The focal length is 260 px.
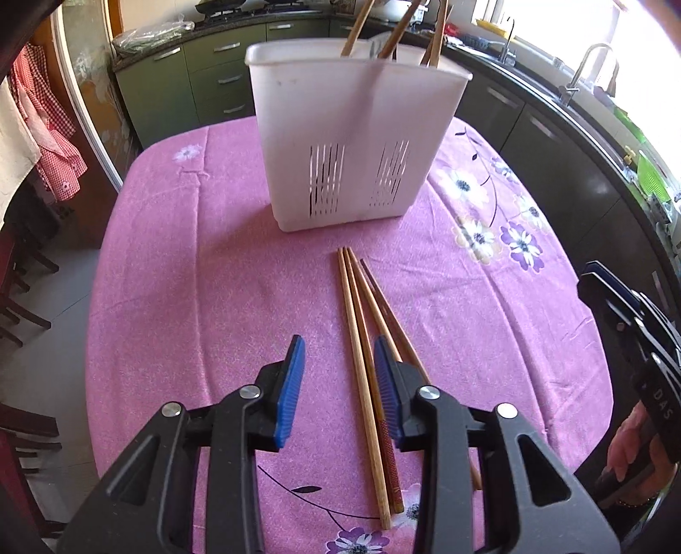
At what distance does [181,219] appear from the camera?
0.238 meters

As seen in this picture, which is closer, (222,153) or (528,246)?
(528,246)

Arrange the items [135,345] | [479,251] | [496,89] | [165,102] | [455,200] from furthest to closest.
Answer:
[165,102] > [496,89] > [455,200] > [479,251] > [135,345]

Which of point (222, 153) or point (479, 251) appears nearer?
point (479, 251)

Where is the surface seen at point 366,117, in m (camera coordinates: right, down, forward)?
(0.018, -0.101, 0.141)

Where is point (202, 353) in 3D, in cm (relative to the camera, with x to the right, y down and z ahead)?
(-10.6, 5.8, 18.1)

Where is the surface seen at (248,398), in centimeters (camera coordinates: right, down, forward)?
(-2.9, 3.8, 7.5)

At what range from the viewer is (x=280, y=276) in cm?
21.7

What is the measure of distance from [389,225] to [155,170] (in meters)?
0.322

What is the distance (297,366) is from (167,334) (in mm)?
151

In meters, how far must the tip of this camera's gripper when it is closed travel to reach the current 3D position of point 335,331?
0.069

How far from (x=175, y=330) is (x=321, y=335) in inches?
4.88

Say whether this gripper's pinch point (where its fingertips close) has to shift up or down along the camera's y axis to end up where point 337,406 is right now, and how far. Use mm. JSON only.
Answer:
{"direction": "down", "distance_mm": 57}

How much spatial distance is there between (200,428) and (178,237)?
0.221m

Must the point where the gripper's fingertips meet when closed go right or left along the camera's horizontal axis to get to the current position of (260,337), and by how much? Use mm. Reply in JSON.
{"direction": "left", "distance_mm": 60}

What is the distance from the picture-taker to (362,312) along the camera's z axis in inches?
8.16

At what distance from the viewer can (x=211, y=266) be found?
0.709ft

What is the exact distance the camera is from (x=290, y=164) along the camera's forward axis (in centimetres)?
16.5

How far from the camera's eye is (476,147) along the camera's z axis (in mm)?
352

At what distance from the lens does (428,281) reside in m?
0.226

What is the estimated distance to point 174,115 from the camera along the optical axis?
1.113 metres

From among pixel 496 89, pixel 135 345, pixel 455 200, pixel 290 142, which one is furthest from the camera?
pixel 496 89

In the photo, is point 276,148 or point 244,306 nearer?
point 276,148

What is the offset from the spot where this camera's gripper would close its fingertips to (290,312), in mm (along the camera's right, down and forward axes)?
(-37, -9, 73)

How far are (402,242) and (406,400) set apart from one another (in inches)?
7.37

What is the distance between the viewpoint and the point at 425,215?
0.863ft

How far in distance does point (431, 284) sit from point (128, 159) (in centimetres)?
152.8
